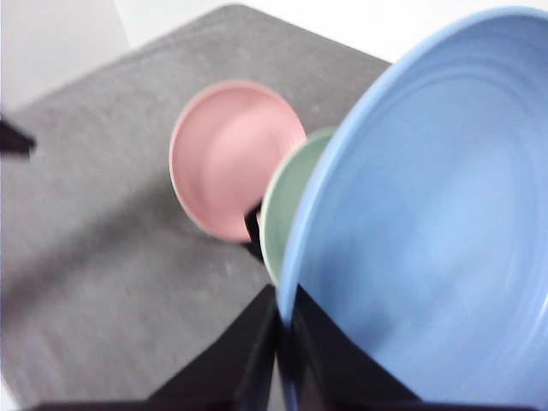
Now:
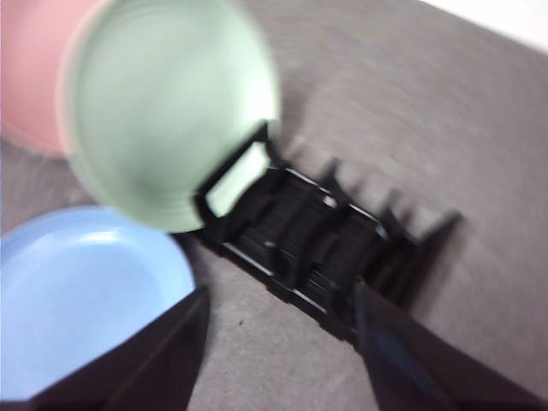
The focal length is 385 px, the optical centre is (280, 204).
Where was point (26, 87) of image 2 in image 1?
[209, 186]
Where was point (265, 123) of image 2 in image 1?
hidden
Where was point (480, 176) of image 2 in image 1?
out of view
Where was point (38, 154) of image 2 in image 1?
[204, 232]
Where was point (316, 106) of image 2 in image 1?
hidden
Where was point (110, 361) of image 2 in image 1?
on the gripper
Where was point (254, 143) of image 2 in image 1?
hidden
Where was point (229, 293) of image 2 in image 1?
hidden
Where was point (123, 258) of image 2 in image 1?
hidden
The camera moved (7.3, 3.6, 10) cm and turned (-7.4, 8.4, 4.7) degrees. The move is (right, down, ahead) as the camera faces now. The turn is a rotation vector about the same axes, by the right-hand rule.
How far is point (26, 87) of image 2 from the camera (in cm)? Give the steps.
In image 1: (209, 186)
Lens distortion: small
Without the rotation = (209, 186) rotated by (7.4, -8.4, -4.7) degrees = (144, 142)
Disparity in x = 144 − 26 = 118 px
Pixels from centre = 144 − 280 = -136 px
Depth = (focal length × move right − pixels from centre × move ahead) ÷ disparity = (385 × 7.3 − (-136) × 10) ÷ 118 = (2810.5 − (-1360)) ÷ 118 = 4170.5 ÷ 118 = 35.3 cm
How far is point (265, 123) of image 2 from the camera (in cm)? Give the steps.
In image 1: hidden, so can't triangulate
Estimated depth ≈ 35.4 cm
